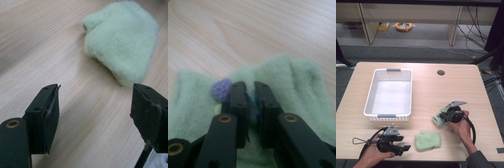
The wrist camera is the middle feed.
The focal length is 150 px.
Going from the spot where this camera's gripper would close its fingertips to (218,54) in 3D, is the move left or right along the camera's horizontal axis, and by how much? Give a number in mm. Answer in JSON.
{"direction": "left", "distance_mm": 28}

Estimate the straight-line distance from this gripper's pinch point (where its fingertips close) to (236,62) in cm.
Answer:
3.7

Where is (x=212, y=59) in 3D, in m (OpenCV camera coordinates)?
(-0.037, -0.023, 0.139)

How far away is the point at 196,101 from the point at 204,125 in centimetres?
1.8

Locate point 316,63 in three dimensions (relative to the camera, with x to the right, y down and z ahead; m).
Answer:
(0.054, -0.017, 0.137)

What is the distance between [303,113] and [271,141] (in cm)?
2.9

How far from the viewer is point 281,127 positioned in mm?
66

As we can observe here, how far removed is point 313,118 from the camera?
94 millimetres

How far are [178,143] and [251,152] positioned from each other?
4.2cm

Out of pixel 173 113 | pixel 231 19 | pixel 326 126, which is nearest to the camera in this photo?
pixel 326 126

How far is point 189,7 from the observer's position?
16.9 cm

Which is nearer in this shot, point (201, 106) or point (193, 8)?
point (201, 106)

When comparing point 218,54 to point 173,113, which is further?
point 218,54

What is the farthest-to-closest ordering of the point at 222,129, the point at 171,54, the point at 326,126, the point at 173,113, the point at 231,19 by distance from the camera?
1. the point at 231,19
2. the point at 171,54
3. the point at 173,113
4. the point at 326,126
5. the point at 222,129

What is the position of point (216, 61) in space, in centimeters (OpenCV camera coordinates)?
(-3.3, -2.0, 13.7)

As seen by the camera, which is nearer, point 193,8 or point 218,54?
point 218,54

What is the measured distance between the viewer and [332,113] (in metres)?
0.11

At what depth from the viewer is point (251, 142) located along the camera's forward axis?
0.09 meters

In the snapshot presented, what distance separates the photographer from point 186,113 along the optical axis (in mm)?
94

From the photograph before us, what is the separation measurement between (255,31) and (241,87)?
0.272ft

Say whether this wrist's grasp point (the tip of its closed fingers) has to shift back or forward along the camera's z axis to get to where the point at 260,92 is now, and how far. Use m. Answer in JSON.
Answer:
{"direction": "back", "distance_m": 0.025}

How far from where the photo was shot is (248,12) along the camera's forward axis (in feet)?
0.55

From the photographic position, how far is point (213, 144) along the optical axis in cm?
5.2

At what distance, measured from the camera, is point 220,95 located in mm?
96

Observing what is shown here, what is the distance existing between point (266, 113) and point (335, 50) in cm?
10.8

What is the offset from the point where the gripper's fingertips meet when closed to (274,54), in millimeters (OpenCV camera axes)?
(24, -34, 30)
